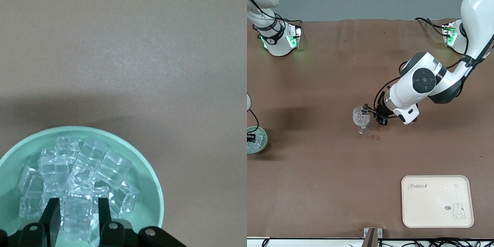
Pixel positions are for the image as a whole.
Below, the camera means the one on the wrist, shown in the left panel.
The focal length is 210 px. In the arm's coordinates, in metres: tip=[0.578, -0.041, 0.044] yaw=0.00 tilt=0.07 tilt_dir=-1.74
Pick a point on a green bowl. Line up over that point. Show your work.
Green bowl: at (3, 184)
Spot straight below the gripper: (80, 194)
Offset right in the image ≈ -0.062 m
Offset up in the image ≈ 0.016 m
Image right, in the arm's axes = (cos(yaw), sin(yaw)) = (cos(0.00), sin(0.00)) = (1.000, 0.000)
Image up, in the arm's axes = (-sin(yaw), cos(yaw)) = (0.000, 1.000)
Move = offset right × image right + offset up × image up = -0.062 × (1.000, 0.000) + 0.016 × (0.000, 1.000) = (-0.062, 0.016) m
Target = tip + move = (0.578, -0.041) + (-0.062, 0.016) = (0.516, -0.025) m
Distance to move = √((-0.062)² + 0.016²) = 0.064 m
Lined up before moving (within 0.02 m)? 0.064 ≥ 0.02, so no
